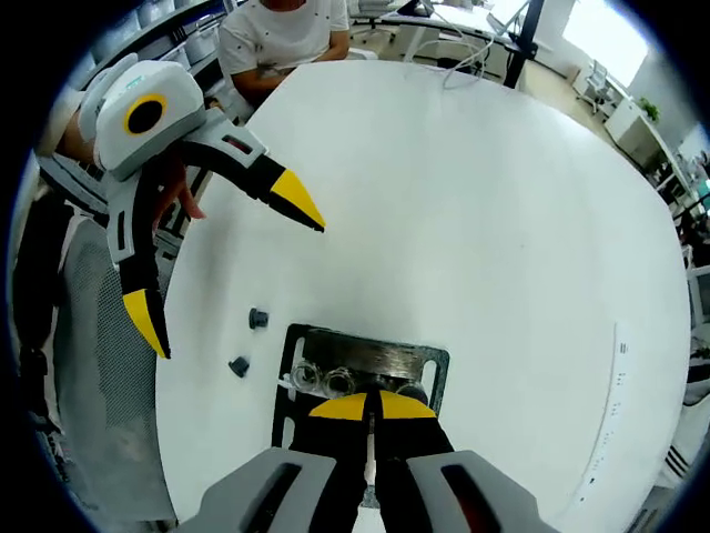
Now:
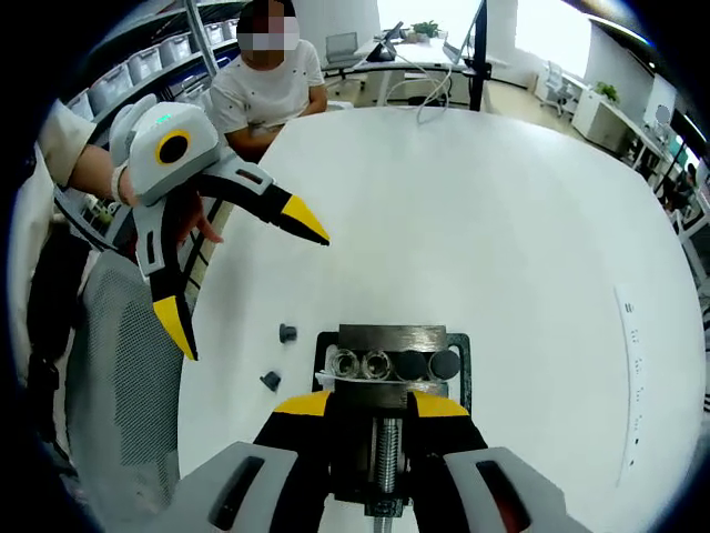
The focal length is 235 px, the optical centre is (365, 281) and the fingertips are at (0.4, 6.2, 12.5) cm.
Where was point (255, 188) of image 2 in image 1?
[243, 159]
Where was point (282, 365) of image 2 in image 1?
[251, 352]
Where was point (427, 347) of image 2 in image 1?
[398, 372]
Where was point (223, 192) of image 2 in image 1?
[207, 162]
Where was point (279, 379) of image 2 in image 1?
[248, 366]
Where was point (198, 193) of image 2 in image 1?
[180, 161]
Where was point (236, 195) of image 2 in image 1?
[222, 166]
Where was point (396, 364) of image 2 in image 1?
[360, 384]
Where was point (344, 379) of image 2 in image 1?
[304, 391]
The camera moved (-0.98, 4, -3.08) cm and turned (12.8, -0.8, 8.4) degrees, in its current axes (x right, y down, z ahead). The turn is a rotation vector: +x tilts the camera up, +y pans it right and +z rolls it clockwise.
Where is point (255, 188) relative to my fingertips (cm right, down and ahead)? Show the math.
Same point in image 1: (243, 159)
Lens distortion: too large to triangulate
Estimated depth ≈ 16.8 cm
Right of the camera ≈ -9.1 cm
Down from the camera ≈ -7.7 cm
Offset = (right, down, depth) − fingertips = (-9.1, -7.7, 16.8) − (0.4, 6.2, 12.5) = (-9.5, -13.9, 4.3) cm
Between the fingers? no
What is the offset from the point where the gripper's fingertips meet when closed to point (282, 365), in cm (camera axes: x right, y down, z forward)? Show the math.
Same point in image 1: (251, 352)
Lens distortion: significant, but it mostly cancels in the depth
Corrected for the turn = (251, 352) rotated by (-12.8, 0.8, -8.4) degrees = (260, 432)
Disparity in y = 432 − 365 = 67 px
Pixels from centre = 432 − 281 = 151 px
Depth = (focal length × move down − pixels from centre × move ahead) ÷ disparity = (235 × 4 − 151 × (-3.08)) ÷ 67 = (940 − (-465.08)) ÷ 67 = 1405.08 ÷ 67 = 21.0 cm
Right of the camera ≈ -8.1 cm
Down from the camera ≈ 8.3 cm
Offset = (right, down, depth) − fingertips = (-8.1, 8.3, 21.0) − (0.4, 6.2, 12.5) = (-8.5, 2.1, 8.5) cm
Between the fingers? no
